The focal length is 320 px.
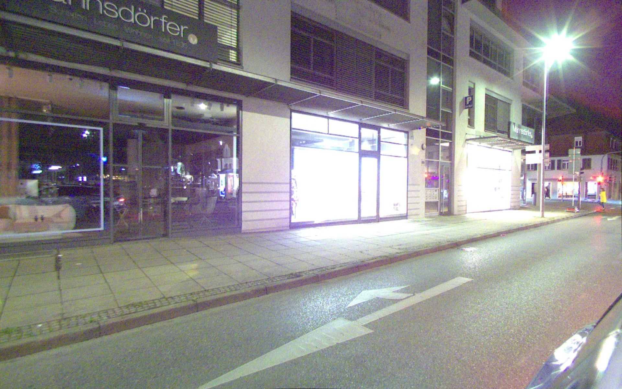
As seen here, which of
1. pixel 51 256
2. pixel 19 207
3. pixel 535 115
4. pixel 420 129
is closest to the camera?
pixel 51 256

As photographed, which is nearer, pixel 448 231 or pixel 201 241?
pixel 201 241

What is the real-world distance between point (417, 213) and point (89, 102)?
12.3 metres

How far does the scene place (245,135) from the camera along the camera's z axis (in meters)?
8.72

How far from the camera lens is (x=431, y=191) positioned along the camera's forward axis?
14793 millimetres

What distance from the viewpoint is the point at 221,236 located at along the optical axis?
799 cm

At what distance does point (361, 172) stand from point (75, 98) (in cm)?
886

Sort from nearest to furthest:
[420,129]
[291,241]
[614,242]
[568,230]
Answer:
[291,241]
[614,242]
[568,230]
[420,129]

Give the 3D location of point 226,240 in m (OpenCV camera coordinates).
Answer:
(-1.85, 1.11, 7.42)

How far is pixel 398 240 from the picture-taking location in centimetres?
833

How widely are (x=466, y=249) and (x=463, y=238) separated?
0.97 meters

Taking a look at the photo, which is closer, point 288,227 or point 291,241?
point 291,241

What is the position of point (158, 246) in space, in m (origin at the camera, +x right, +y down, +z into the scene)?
(-3.04, 1.09, 6.58)

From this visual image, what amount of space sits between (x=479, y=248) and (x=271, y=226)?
5453mm

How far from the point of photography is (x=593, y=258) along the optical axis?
22.5 feet

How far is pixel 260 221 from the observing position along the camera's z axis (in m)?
9.08

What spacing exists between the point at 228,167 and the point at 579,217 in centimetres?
1820

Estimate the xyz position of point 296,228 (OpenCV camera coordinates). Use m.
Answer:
(-0.32, 1.08, 9.67)

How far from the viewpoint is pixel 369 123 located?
11818mm

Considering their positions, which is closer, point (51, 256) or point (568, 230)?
point (51, 256)

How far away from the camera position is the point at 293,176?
10256 millimetres

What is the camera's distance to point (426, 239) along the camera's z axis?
27.9 ft

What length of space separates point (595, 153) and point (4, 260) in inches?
2182
